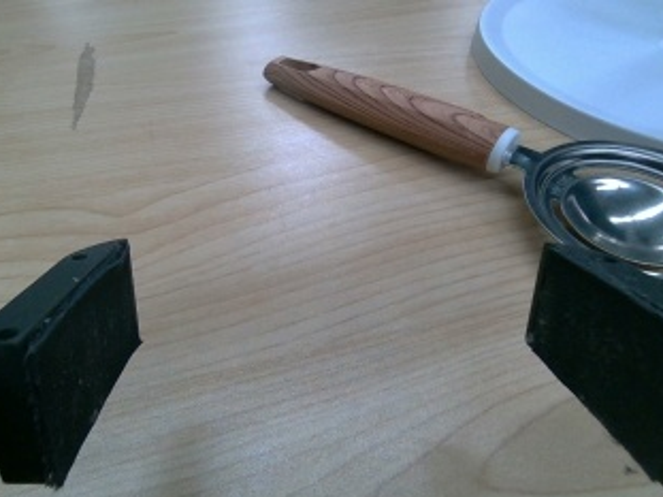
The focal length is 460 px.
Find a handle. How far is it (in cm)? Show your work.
Location: (427, 122)
Edges: (382, 131), (398, 85)
Size in the image = √((398 - 382)² + (131 - 85)²) = 49 px
True size ≈ 2.0 cm
Depth = focal length · true size / size in the image = 460 · 2.0 / 49 = 18.8 cm
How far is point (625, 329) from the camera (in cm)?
7.3
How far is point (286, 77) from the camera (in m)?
0.220
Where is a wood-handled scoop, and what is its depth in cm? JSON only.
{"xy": [625, 199], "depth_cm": 15.7}
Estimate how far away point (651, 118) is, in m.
0.192
